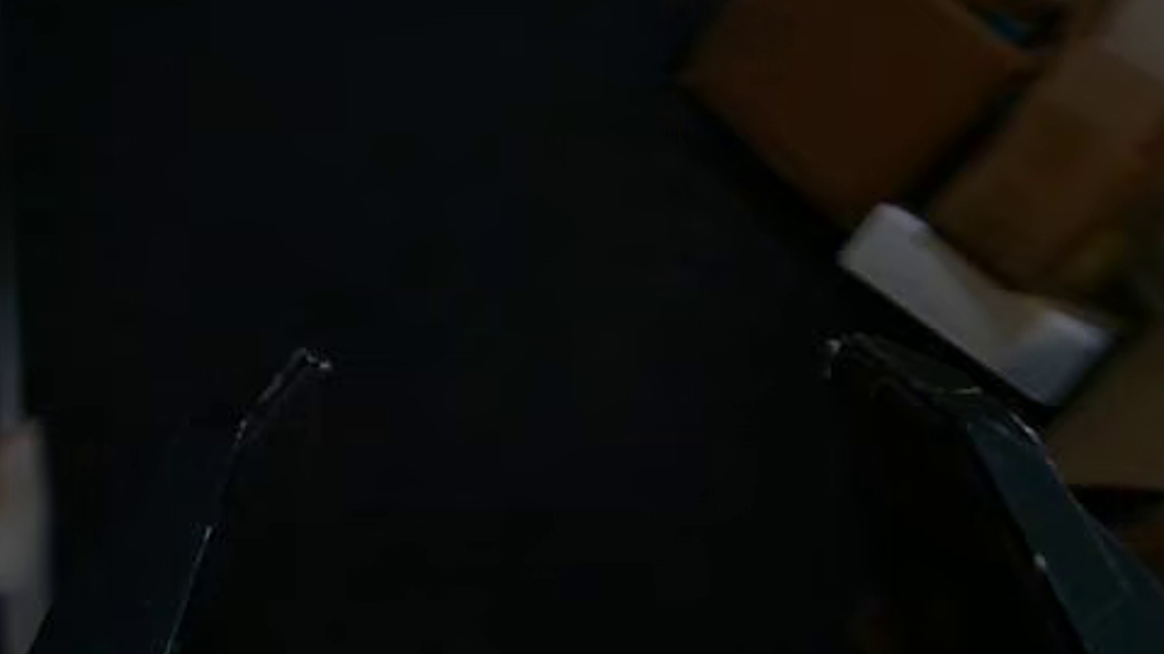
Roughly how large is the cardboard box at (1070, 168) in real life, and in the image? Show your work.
True size ≈ 21.7 cm
Opposite edges: (986, 266), (1152, 76)
Size in pixels = √((1152 - 986)² + (266 - 76)²) = 252 px
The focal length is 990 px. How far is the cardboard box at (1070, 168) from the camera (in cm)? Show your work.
Depth = focal length · true size / size in pixels = 990 · 21.7 / 252 = 85.2 cm
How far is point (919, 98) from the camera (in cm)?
93.5
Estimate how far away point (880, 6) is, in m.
0.939
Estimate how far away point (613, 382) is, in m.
0.870
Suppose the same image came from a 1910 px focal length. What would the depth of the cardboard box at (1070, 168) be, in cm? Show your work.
Depth = focal length · true size / size in pixels = 1910 · 21.7 / 252 = 164.5 cm
